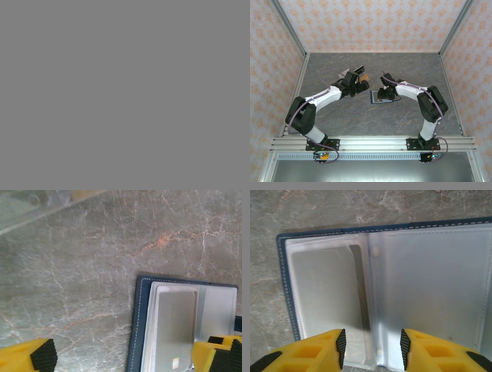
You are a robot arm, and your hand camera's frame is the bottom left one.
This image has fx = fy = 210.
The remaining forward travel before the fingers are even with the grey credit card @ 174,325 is 3.9 in.
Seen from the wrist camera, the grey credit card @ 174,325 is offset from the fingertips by 1.3 in to the right.
